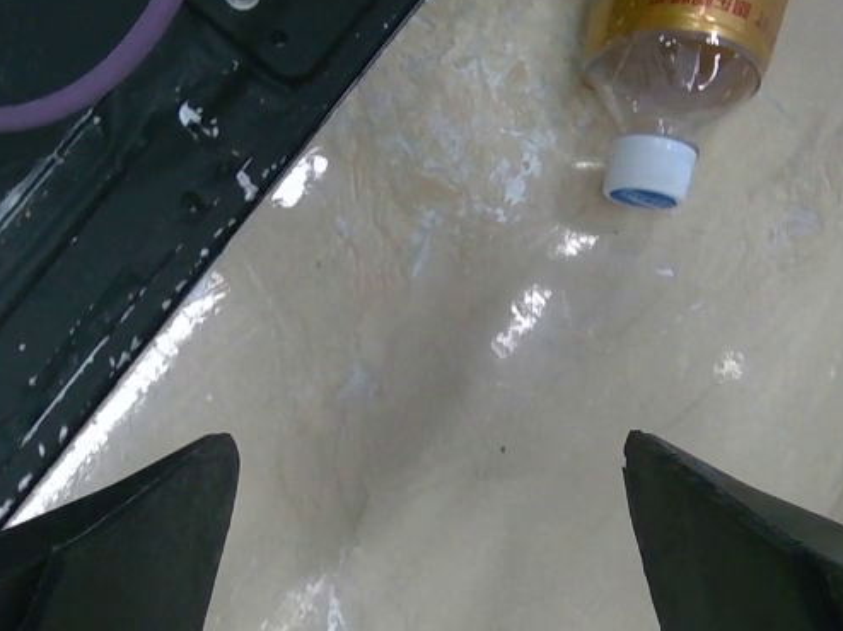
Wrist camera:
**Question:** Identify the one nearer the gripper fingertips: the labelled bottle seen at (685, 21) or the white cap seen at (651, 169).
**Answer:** The white cap.

